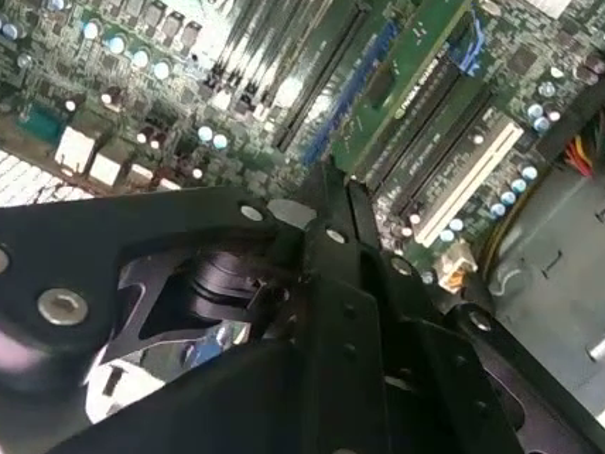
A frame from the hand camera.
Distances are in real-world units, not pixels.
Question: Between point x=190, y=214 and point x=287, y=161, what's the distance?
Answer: 22.6 centimetres

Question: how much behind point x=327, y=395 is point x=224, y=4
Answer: 21.1 centimetres

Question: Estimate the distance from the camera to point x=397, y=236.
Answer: 34.7 centimetres

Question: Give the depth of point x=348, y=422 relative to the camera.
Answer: 7.2 centimetres

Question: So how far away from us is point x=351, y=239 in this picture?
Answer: 13.0 centimetres

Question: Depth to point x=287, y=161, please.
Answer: 32.9 centimetres

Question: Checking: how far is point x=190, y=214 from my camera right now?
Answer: 10.6 centimetres

